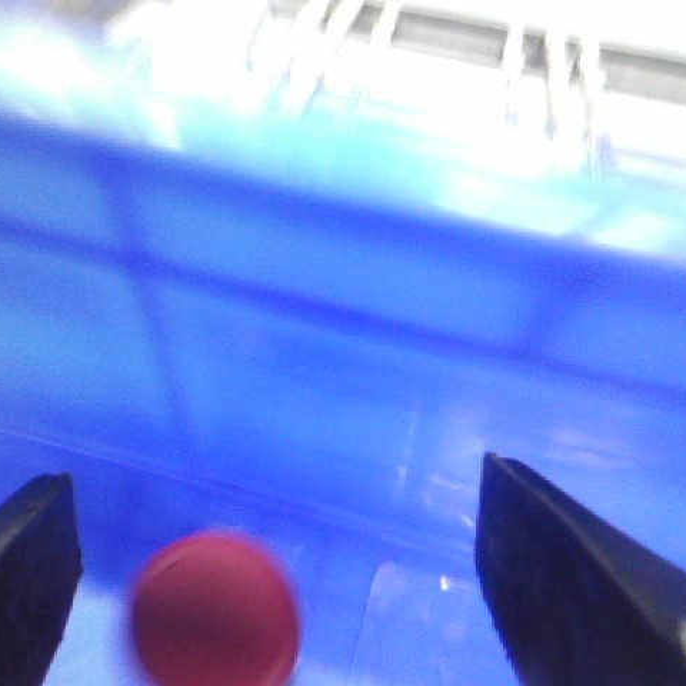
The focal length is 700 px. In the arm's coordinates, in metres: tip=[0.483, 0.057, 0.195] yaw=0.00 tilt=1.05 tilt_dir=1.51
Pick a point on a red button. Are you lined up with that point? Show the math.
Red button: at (215, 622)
Where the gripper would land if lowered vertically: (255, 624)
Error right in the picture: about -0.009 m
Error up in the picture: about 0.000 m
Picture right, in the arm's axes = (cos(yaw), sin(yaw)) = (cos(0.00), sin(0.00)) = (1.000, 0.000)
Picture up, in the arm's axes = (-sin(yaw), cos(yaw)) = (0.000, 1.000)
Move = error right * picture right + error up * picture up = -0.009 * (1.000, 0.000) + 0.000 * (0.000, 1.000) = (-0.009, 0.000) m
Target = tip + move = (0.483, 0.057) + (-0.009, 0.000) = (0.474, 0.057) m
Distance to move = sqrt((-0.009)^2 + 0.000^2) = 0.009 m
Lined up (within 0.02 m)? 0.009 < 0.02, so yes
